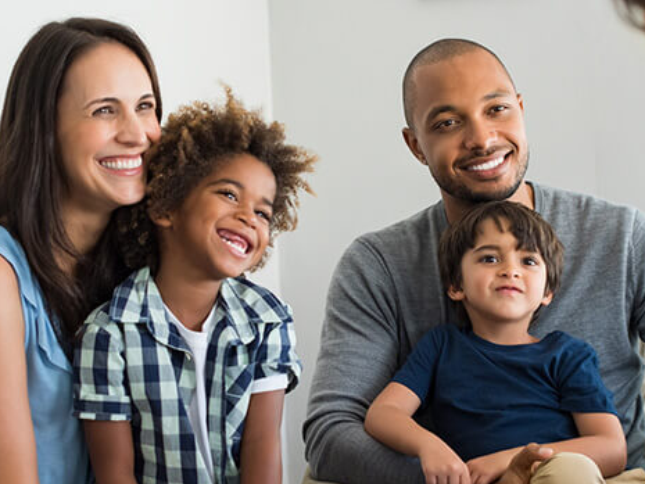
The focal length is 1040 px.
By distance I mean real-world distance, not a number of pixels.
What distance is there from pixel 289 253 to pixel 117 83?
5.76 ft

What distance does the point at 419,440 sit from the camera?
1691 millimetres

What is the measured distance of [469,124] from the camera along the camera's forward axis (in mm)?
1959

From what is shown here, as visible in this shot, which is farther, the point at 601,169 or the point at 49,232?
the point at 601,169

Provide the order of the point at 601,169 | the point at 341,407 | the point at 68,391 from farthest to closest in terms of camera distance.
the point at 601,169
the point at 341,407
the point at 68,391

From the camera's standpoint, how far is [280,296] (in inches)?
127

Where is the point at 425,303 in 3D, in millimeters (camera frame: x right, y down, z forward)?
(195, 116, 1965)

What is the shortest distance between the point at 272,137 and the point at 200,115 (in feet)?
0.36

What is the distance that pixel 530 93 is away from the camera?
2.90 m

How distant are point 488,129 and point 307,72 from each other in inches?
51.6

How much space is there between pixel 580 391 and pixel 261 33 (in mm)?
1808

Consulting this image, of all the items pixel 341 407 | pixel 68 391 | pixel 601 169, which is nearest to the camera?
pixel 68 391

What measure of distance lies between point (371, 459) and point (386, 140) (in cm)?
147

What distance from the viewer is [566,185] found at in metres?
2.85

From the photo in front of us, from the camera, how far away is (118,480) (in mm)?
1388

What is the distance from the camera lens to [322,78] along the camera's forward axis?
3.15 meters

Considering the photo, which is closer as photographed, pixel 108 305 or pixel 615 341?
pixel 108 305

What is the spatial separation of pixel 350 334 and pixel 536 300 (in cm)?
36

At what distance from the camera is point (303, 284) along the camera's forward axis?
10.5 feet

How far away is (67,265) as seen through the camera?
4.93 ft

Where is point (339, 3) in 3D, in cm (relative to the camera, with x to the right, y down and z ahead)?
(5, -71, 312)

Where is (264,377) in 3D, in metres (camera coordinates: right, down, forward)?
(-0.08, 0.20, 1.50)

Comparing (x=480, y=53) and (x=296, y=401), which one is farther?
(x=296, y=401)
